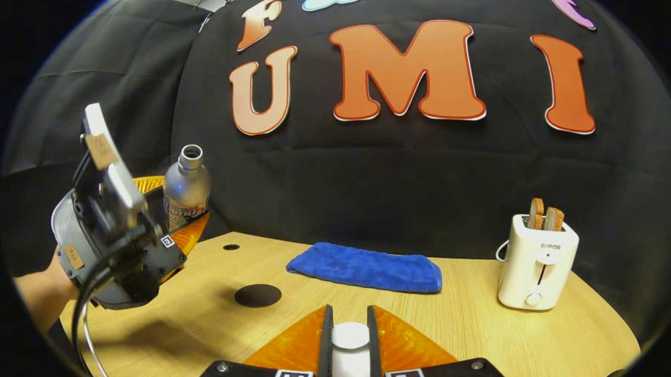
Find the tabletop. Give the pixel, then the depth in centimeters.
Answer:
(508, 347), 19.7 centimeters

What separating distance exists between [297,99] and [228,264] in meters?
0.57

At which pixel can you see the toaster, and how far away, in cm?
[537,258], 25.5 cm

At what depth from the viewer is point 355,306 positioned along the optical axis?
390 millimetres

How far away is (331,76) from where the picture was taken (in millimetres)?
601

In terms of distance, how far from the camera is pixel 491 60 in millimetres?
388

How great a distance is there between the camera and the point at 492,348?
207mm

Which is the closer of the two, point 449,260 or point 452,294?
point 452,294

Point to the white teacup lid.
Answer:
(349, 361)

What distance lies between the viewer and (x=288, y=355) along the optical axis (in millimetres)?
82

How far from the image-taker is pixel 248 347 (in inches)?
10.27

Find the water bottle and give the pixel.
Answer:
(187, 183)

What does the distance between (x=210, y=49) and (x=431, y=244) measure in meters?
1.26

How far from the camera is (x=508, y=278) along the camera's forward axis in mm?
308

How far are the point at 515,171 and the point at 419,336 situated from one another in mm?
516

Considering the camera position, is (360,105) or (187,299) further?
(360,105)

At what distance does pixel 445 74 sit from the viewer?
18.00 inches

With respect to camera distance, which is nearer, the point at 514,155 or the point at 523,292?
the point at 523,292

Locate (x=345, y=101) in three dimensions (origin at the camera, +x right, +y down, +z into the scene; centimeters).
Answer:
(2.5, -26.5, 59.5)

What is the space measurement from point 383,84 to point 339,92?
12.3cm

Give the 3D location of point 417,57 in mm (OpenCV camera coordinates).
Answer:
(195, -373, 478)

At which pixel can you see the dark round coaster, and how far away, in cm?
[257,295], 42.7 cm

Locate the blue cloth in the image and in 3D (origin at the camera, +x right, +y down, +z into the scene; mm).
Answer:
[365,269], at (67, 212, 514)
